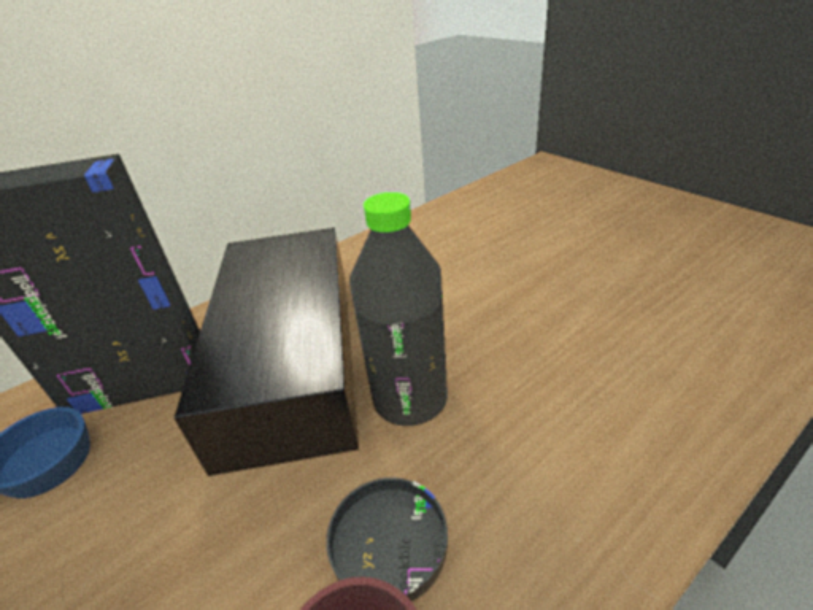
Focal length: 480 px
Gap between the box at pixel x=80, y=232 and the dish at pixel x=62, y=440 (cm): 1
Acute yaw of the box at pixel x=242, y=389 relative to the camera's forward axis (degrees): 5
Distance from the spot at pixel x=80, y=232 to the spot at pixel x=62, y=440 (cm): 19
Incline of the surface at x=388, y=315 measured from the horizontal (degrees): 90
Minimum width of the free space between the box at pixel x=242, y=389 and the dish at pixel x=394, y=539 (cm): 4
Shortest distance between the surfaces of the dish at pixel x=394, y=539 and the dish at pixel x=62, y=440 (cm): 22
